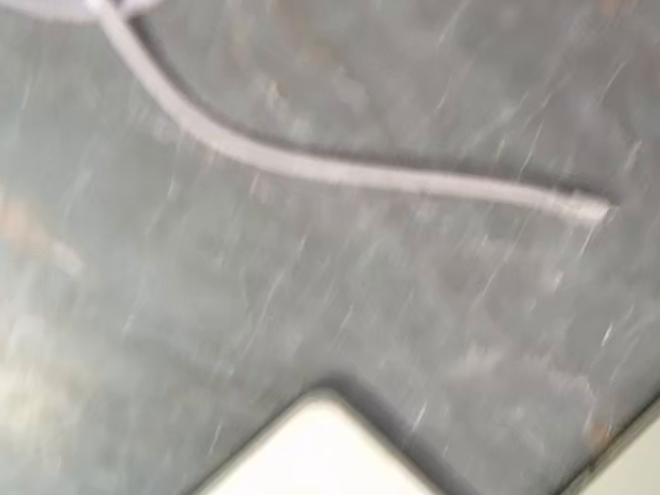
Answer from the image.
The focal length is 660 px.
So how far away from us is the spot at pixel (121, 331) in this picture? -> Looks like 0.240 m.
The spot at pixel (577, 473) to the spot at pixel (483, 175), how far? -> Somewhere around 0.144 m.
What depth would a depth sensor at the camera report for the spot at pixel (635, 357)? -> It's about 0.277 m away.
